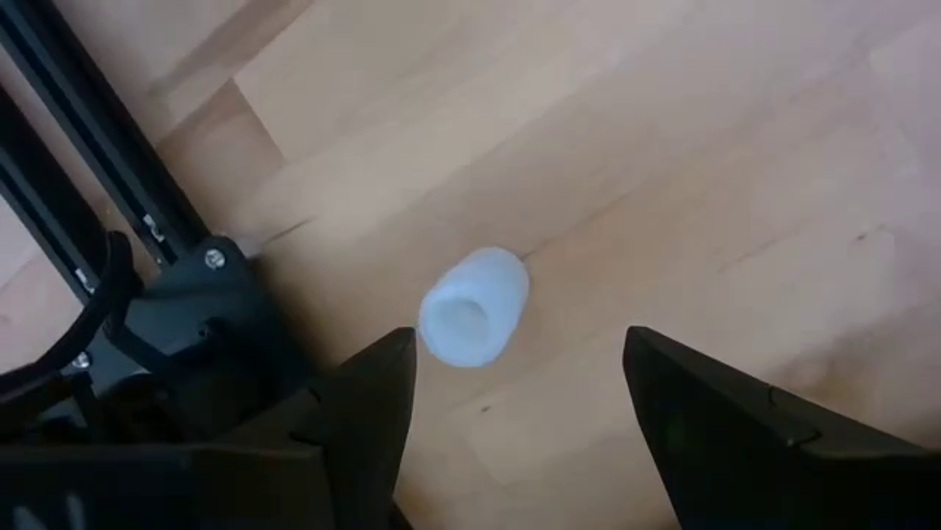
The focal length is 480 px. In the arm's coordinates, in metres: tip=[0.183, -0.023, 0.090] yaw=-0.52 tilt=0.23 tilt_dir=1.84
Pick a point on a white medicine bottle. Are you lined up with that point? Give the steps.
White medicine bottle: pixel (474, 304)
Spot straight below the gripper: (537, 267)
Offset right in the picture ≈ -0.019 m
Offset up in the picture ≈ -0.003 m
Picture right, in the arm's axes = (cos(yaw), sin(yaw)) = (cos(-0.52), sin(-0.52)) = (0.868, -0.497)
Picture up, in the arm's axes = (-sin(yaw), cos(yaw)) = (0.497, 0.868)
Move = offset right × picture right + offset up × picture up = -0.019 × (0.868, -0.497) + (-0.003) × (0.497, 0.868) = (-0.018, 0.007) m
Target = tip + move = (0.183, -0.023) + (-0.018, 0.007) = (0.165, -0.016) m
Length of the move = √((-0.018)² + 0.007²) = 0.019 m
Lined up (within 0.02 m)? 0.019 < 0.02, so yes
